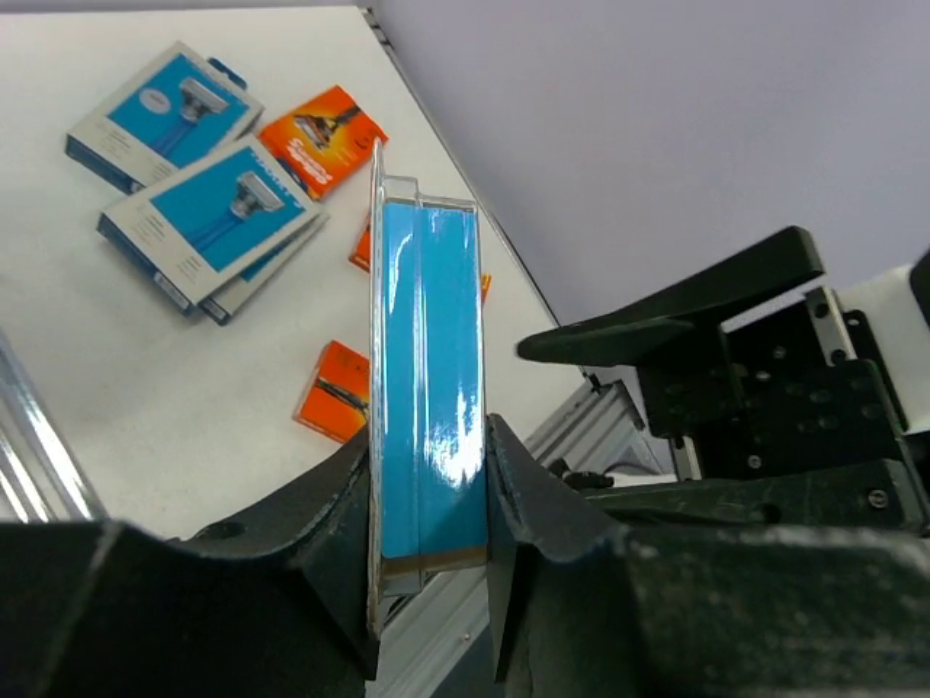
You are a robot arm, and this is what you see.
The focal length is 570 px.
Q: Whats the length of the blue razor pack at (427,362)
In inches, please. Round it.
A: 3
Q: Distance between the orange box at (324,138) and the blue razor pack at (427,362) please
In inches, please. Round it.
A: 27
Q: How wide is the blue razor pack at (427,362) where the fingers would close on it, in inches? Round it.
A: 1
